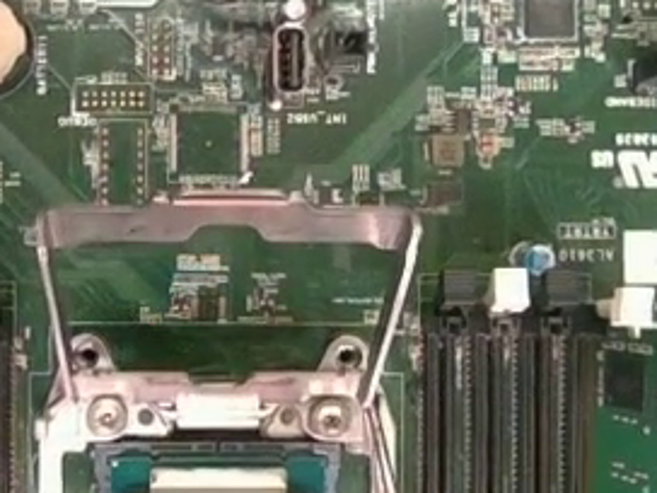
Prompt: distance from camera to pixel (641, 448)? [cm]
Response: Approx. 19.3cm

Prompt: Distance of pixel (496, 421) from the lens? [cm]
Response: Approx. 21.0cm

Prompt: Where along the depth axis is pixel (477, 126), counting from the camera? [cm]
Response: Approx. 21.4cm

